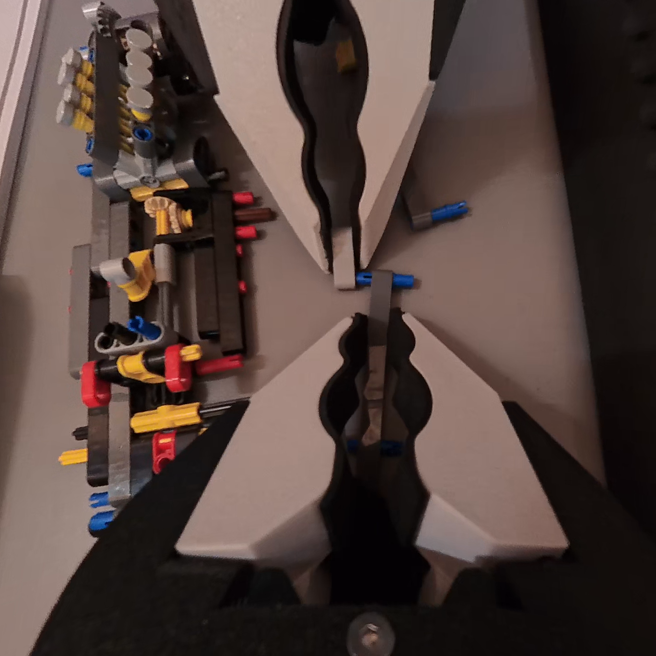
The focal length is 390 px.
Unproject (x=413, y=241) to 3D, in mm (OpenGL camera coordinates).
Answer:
(36, 35, -161)

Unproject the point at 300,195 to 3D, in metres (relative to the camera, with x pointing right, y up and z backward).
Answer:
(-0.008, 0.043, -0.136)

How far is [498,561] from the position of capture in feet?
0.185

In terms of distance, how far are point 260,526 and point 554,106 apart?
0.200 m

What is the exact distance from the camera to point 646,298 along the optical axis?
12.1 cm

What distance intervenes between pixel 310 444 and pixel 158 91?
0.525 ft

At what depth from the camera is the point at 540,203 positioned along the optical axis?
158mm

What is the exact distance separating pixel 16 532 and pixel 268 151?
155mm

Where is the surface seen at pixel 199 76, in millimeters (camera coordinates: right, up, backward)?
(-34, 68, -121)

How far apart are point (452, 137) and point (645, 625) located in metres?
0.180

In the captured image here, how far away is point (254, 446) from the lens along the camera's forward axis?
0.274ft

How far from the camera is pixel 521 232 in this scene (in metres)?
0.155

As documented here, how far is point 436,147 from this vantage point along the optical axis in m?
0.174

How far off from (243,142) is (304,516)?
0.112 metres

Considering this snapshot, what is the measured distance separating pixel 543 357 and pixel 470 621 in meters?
0.114

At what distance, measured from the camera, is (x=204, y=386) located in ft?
0.501

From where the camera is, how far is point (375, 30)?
0.112 meters

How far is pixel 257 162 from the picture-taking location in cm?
13.3
